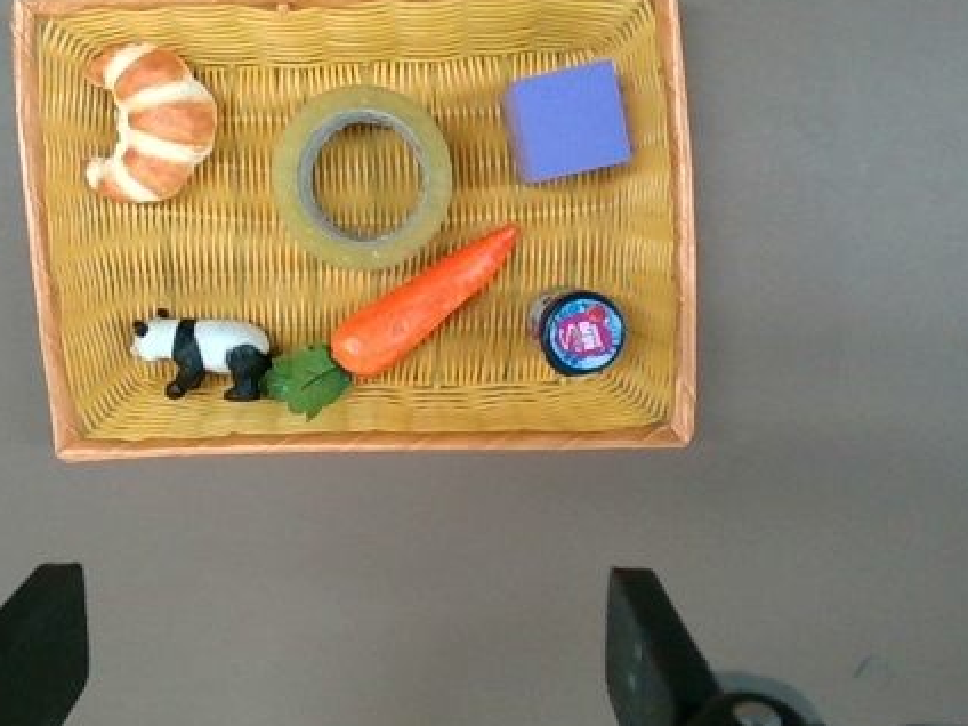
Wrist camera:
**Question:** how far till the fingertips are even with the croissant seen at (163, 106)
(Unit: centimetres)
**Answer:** 38.9 cm

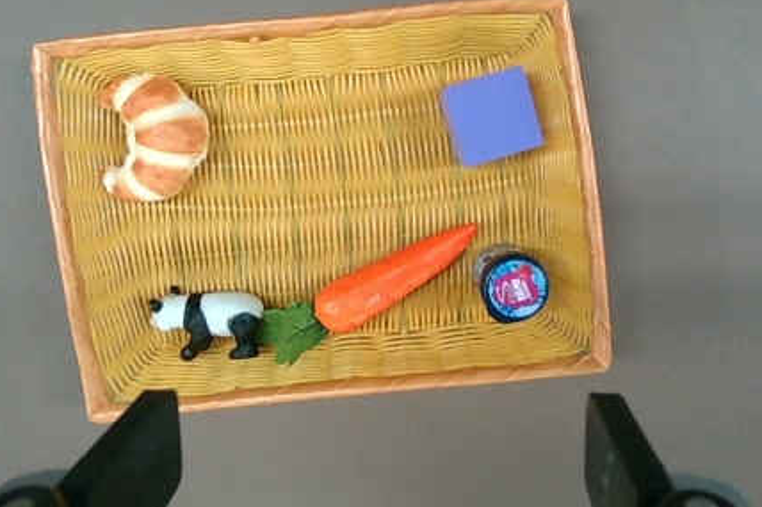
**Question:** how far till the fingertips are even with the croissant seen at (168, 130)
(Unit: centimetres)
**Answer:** 35.6 cm

